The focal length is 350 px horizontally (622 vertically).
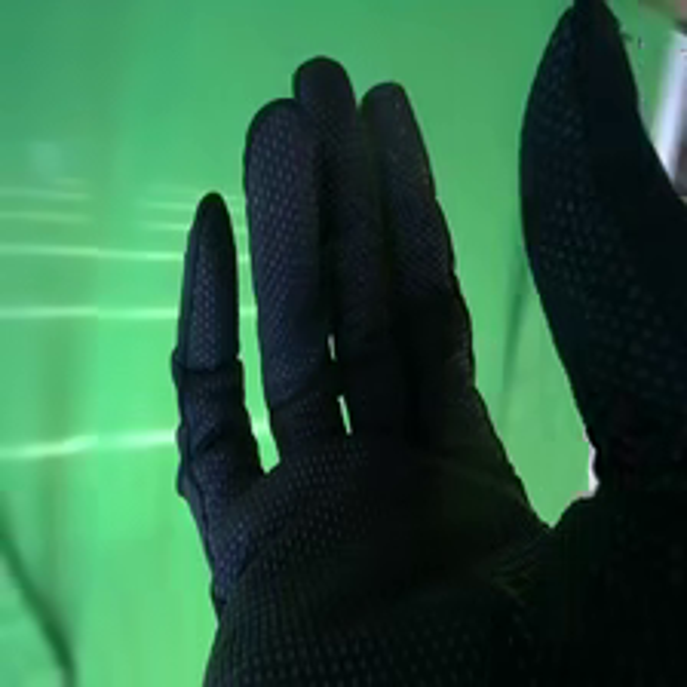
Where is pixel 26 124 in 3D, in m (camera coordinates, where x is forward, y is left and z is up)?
(0.595, 0.555, 0.211)

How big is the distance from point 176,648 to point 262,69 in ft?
2.572

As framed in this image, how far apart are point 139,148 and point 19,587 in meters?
0.574

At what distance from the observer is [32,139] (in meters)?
0.601

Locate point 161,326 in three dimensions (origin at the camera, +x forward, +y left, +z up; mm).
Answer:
(702, 378, 16)

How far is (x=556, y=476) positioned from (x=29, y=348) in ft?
4.560

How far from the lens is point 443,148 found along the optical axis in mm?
814

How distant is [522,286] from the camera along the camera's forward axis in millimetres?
977

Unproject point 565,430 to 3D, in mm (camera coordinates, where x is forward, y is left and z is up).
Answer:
(1104, -702, -163)

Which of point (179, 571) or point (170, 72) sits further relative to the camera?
point (179, 571)

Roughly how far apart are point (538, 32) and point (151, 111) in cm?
90.8

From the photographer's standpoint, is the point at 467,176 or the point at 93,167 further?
the point at 467,176

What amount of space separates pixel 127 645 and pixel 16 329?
45.7cm

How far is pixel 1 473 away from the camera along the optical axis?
675 millimetres

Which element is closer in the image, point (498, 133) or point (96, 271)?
point (96, 271)

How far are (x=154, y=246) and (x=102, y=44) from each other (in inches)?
8.17

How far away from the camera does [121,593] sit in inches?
30.82

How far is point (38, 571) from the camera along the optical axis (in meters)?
0.723

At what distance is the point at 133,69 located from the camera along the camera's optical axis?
61.3cm

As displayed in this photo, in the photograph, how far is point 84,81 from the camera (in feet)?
1.970

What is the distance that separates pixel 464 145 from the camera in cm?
83.7
